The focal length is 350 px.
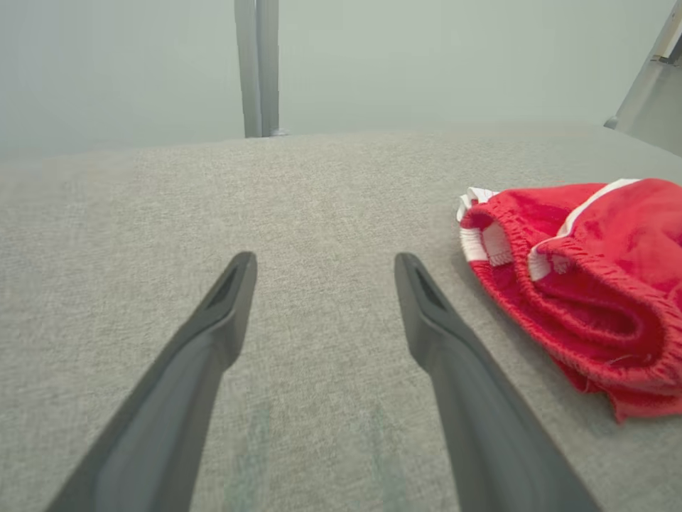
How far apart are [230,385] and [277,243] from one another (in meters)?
0.094

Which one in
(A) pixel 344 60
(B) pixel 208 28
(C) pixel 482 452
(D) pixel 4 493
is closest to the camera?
(C) pixel 482 452

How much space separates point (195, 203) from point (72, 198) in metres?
0.091

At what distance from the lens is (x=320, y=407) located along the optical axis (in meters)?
0.146

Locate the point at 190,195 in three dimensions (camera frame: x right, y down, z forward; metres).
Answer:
(-0.113, -0.046, 0.250)

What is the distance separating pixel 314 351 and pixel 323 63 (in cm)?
60.5

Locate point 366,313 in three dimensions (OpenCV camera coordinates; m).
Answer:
(0.013, 0.030, 0.184)

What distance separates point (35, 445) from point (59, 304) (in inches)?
2.80

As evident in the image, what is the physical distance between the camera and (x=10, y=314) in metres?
0.157

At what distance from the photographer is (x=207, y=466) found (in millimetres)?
125

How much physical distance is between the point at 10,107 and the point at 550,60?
1.064m

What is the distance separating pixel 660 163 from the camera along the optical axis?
0.415 m

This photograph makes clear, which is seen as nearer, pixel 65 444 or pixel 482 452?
pixel 482 452

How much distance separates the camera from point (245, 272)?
91mm

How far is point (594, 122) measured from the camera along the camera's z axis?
0.987 metres

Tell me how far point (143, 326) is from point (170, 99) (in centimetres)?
52.9

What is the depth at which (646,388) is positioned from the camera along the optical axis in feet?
0.503

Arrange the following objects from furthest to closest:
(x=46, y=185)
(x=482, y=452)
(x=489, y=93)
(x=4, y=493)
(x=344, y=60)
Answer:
(x=489, y=93) → (x=344, y=60) → (x=46, y=185) → (x=4, y=493) → (x=482, y=452)

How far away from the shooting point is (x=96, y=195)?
240 mm

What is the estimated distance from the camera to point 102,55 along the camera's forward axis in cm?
47.8

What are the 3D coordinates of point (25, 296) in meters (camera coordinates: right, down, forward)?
(-0.166, 0.022, 0.166)

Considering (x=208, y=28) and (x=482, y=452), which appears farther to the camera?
(x=208, y=28)

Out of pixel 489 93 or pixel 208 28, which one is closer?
pixel 208 28
